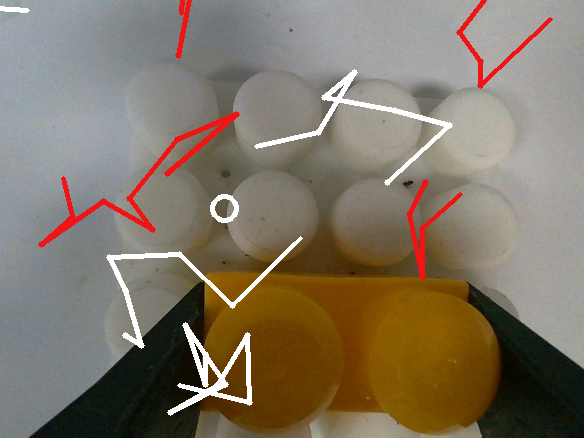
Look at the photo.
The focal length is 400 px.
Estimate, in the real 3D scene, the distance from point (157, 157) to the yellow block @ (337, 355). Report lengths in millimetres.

89 millimetres

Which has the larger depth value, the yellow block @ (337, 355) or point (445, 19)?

Point (445, 19)

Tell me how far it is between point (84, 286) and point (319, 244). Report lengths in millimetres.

77 millimetres

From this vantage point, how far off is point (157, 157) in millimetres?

130 millimetres

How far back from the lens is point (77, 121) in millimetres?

137 millimetres

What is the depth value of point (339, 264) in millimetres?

127 millimetres

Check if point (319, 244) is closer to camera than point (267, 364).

No

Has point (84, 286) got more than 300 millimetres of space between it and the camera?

No

